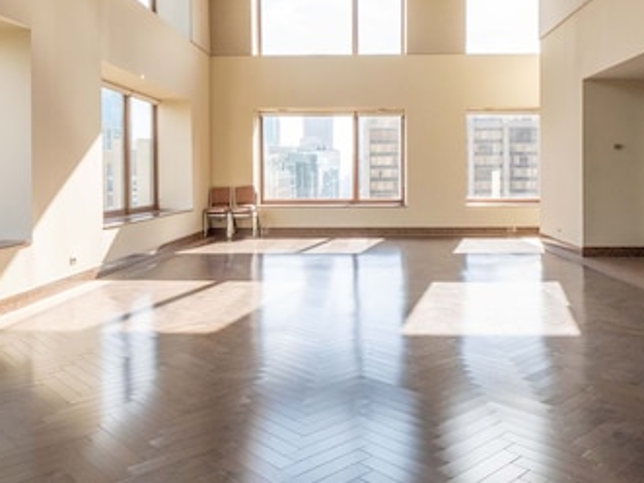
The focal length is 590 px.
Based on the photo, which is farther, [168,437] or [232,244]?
[232,244]

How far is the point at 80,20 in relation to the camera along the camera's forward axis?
5.99m

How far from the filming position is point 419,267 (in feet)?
23.5

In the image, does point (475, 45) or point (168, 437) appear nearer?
point (168, 437)

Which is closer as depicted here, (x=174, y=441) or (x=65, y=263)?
(x=174, y=441)

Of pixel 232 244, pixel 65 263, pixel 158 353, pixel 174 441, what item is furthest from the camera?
pixel 232 244

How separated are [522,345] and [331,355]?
124cm

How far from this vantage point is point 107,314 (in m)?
5.00

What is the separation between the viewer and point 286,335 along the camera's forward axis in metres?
4.23

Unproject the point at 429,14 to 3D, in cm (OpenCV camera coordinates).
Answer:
(198, -418, 1047)

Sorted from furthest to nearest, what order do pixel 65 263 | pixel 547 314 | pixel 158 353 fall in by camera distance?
pixel 65 263 → pixel 547 314 → pixel 158 353

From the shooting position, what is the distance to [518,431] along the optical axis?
256 cm

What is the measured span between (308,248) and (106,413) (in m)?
6.47

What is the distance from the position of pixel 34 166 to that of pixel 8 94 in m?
0.65

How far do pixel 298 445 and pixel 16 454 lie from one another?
3.67 feet

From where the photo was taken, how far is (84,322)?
475 cm

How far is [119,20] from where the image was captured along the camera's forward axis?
696 centimetres

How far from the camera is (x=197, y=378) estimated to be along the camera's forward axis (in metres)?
3.37

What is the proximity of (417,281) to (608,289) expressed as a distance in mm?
1865

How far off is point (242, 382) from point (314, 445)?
2.82 ft

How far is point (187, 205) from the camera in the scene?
10000 mm

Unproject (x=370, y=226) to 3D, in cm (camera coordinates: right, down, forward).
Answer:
(92, -30, 1096)

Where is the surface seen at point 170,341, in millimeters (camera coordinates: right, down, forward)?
(-1001, 653, 4144)
